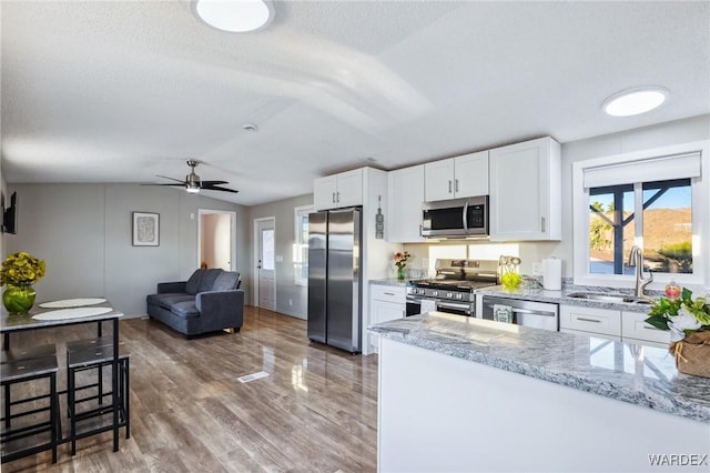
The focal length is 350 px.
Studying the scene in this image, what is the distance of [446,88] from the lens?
2.52 m

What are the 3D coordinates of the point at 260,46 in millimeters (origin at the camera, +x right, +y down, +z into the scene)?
(-560, -1124, 2070)

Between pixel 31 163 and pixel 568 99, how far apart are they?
597 cm

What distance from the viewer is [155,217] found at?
671 cm

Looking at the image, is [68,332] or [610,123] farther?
[68,332]

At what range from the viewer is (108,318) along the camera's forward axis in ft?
7.11

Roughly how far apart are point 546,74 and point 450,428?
2194 mm

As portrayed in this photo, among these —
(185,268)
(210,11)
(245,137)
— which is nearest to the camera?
(210,11)

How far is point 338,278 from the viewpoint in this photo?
4312 mm

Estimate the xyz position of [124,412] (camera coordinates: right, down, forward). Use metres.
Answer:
(-1.56, 1.19, 2.38)

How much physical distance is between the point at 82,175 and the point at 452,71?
583 centimetres

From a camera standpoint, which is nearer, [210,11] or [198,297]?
[210,11]

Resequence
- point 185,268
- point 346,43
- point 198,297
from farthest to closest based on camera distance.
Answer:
point 185,268 → point 198,297 → point 346,43

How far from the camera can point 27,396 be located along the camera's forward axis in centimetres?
294

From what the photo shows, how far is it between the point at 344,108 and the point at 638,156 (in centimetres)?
247

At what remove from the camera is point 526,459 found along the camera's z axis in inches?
43.0

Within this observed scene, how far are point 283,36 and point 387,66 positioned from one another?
0.69 m

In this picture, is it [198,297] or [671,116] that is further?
[198,297]

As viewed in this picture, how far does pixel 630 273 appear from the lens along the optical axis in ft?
9.89

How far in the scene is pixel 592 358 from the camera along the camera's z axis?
1126 mm

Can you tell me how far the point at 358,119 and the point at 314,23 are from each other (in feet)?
4.30

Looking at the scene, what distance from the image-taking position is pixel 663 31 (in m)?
1.84

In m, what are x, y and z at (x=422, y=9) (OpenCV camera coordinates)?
(0.33, -1.12, 1.74)
